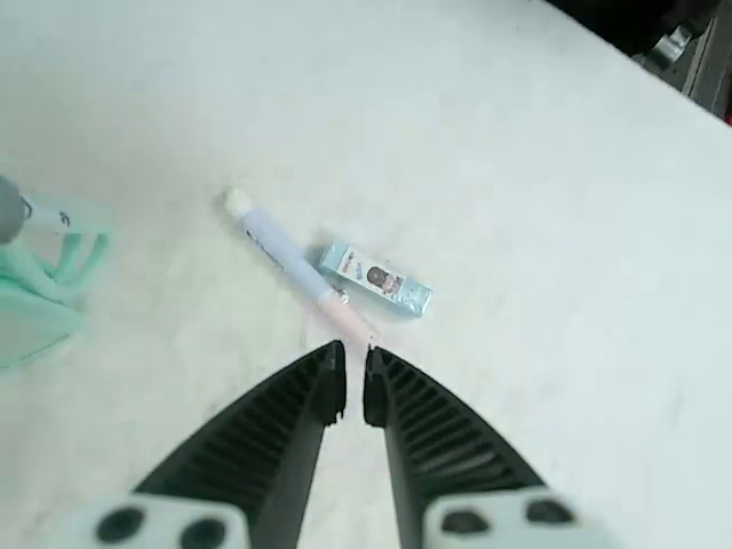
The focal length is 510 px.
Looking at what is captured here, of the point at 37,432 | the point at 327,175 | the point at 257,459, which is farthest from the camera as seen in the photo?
the point at 327,175

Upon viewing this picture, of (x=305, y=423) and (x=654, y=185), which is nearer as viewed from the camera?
(x=305, y=423)

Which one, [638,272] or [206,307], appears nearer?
[206,307]

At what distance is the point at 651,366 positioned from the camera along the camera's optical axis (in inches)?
12.25

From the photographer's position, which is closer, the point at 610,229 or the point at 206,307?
the point at 206,307

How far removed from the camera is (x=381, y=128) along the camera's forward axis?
0.298 meters

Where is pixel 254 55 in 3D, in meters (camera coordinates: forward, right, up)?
(0.288, -0.069, 0.122)

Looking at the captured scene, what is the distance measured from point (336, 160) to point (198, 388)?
139 mm

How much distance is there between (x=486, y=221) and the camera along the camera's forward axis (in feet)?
0.993

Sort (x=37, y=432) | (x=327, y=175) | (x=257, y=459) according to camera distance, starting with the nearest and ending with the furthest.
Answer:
(x=257, y=459)
(x=37, y=432)
(x=327, y=175)

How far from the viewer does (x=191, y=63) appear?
27.8 cm

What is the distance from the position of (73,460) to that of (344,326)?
0.445 feet

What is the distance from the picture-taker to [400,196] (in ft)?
0.959

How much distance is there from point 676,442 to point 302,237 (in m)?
0.249

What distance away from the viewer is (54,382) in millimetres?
232

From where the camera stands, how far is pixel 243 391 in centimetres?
25.1

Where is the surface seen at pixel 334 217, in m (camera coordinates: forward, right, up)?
(0.280, -0.024, 0.031)

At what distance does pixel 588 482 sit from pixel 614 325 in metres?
0.091

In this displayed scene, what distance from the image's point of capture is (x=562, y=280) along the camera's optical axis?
307 mm

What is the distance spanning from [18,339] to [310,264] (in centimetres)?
13.4

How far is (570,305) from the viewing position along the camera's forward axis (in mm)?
305

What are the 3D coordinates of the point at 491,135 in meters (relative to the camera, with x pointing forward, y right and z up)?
(0.315, 0.069, 0.085)

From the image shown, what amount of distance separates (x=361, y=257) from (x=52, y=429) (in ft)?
0.535
